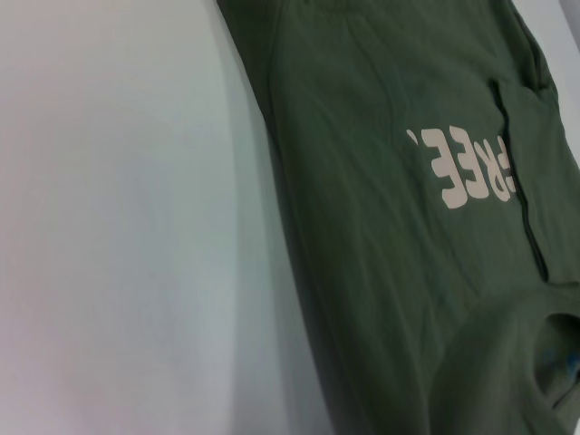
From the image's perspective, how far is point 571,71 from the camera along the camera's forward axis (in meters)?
0.775

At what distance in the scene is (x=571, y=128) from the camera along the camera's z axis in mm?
663
